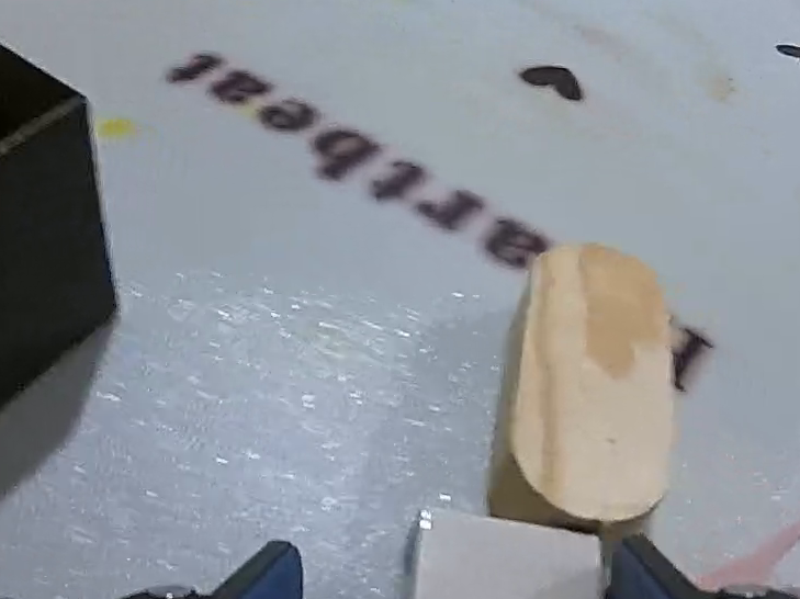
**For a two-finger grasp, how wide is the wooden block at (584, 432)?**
Something like 41 mm.

